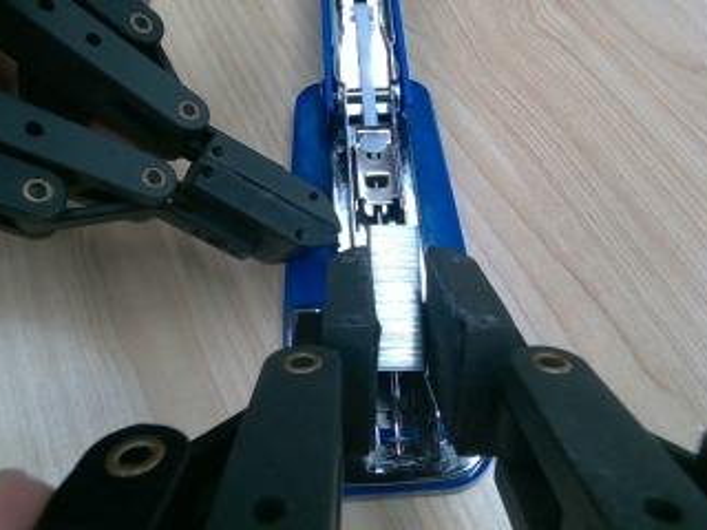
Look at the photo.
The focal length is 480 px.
* **distance from camera to the surface at 504,235 (centimeters):** 16.0
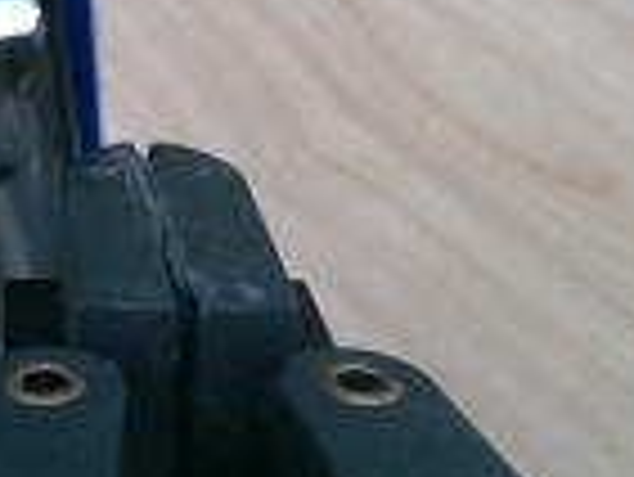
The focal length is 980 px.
* **distance from camera to the surface at 177,447 (centimeters):** 8.0
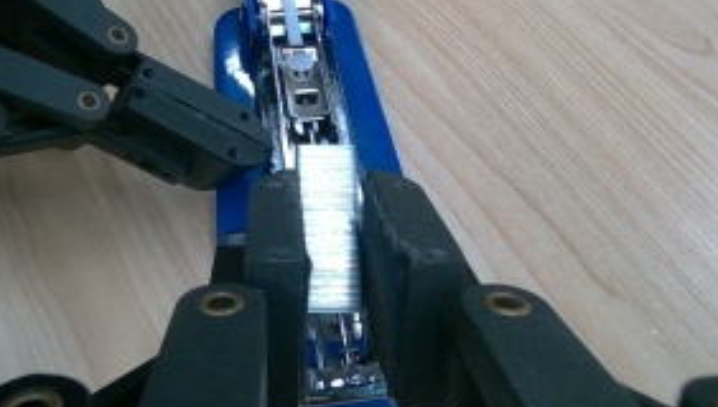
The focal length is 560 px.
* **distance from camera to the surface at 696,225 (centimeters):** 18.4
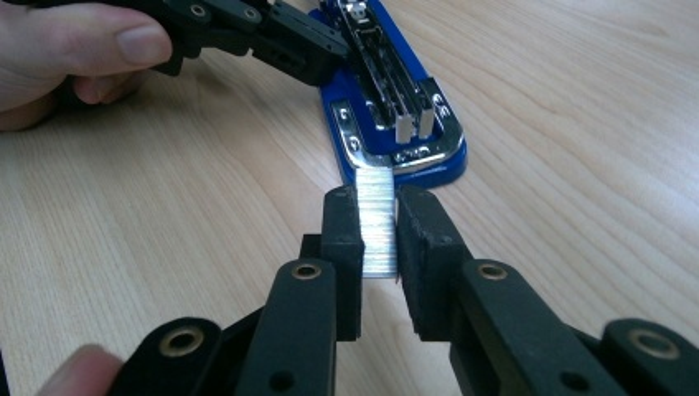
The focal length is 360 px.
* **distance from camera to the surface at 129,91 (centimeters):** 20.0
